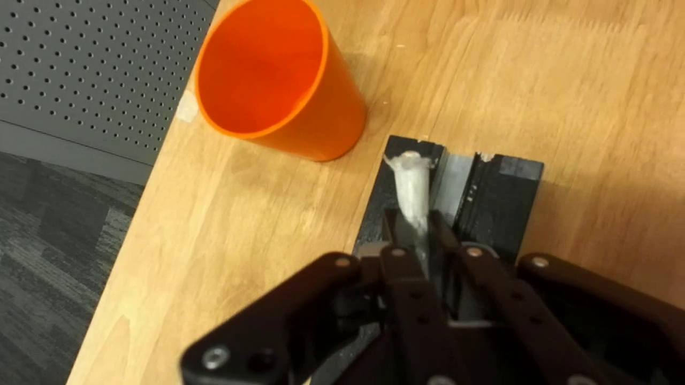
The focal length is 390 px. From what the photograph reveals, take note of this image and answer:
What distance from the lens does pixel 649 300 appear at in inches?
4.03

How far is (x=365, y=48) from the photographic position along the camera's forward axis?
266mm

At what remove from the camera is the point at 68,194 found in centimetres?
149.1

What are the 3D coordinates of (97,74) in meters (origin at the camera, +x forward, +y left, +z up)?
(0.757, 0.476, 0.232)

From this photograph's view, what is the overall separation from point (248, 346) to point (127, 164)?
902 millimetres

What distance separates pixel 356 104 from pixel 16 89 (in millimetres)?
705

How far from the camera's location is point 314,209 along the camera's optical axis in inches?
10.21

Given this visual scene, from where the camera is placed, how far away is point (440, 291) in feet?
0.461

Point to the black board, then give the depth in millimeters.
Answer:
[498, 202], 162 millimeters

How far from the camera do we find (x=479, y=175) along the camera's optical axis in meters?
0.168

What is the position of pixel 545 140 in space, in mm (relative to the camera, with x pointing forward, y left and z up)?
(214, -109, 29)

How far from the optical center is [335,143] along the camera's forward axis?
0.228 metres

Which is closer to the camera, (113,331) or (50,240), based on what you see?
(113,331)

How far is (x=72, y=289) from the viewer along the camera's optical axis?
1.395m

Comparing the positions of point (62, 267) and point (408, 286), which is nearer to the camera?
point (408, 286)

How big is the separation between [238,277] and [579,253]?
0.207m

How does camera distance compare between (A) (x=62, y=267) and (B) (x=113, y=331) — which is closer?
(B) (x=113, y=331)

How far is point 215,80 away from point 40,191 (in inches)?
69.66
